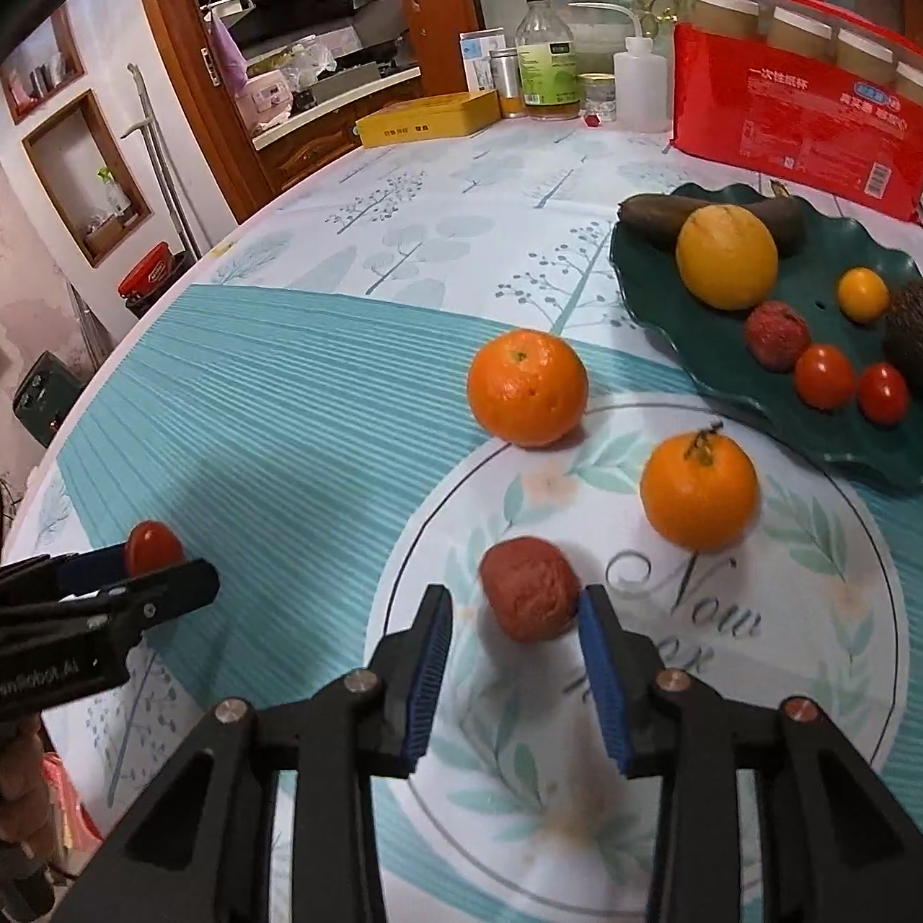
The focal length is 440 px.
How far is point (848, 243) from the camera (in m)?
0.206
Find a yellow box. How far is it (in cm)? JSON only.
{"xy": [427, 120], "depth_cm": 40.6}
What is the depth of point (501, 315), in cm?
21.5
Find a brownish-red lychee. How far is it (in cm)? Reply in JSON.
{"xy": [529, 588], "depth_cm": 12.0}
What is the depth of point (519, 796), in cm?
11.0
